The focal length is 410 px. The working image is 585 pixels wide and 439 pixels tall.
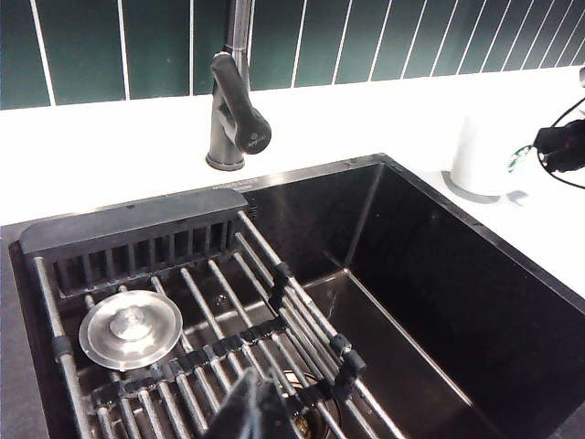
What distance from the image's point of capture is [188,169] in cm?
49.5

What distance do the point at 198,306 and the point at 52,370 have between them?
150 millimetres

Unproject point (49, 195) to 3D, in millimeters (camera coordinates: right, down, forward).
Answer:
(-251, -25, 418)

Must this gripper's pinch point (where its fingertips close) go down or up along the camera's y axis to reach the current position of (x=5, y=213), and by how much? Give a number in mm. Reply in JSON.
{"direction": "up", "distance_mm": 44}

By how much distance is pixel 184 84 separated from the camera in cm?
51.2

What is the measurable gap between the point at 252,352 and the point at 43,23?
37.3cm

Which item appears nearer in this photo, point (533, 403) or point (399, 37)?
point (533, 403)

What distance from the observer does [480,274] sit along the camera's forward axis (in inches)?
19.66

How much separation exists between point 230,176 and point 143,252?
0.137m

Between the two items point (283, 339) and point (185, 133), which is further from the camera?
point (185, 133)

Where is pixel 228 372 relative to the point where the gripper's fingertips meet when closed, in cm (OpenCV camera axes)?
(-5.6, 10.1, 28.4)

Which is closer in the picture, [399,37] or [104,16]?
[104,16]

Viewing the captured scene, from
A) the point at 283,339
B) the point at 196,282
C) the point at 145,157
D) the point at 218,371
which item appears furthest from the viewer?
the point at 145,157

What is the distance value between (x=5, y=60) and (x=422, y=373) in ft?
1.970

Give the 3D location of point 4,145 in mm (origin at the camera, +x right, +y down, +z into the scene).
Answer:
(-310, -78, 435)

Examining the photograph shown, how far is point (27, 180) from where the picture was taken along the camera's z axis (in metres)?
0.431

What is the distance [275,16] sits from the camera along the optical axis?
1.735 feet

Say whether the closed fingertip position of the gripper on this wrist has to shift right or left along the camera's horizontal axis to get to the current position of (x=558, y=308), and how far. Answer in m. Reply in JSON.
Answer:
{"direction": "right", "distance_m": 0.277}

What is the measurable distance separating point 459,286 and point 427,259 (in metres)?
0.055

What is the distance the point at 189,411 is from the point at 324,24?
500 millimetres

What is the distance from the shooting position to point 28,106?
433 millimetres

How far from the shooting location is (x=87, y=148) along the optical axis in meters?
0.486

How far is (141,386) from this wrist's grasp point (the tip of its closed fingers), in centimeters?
29.8

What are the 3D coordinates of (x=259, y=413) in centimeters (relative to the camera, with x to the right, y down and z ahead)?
(-0.8, 3.9, 8.3)

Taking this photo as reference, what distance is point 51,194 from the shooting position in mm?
420

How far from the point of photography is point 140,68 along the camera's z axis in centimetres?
47.1

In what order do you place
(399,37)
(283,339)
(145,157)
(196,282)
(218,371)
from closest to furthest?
(218,371) → (283,339) → (196,282) → (145,157) → (399,37)
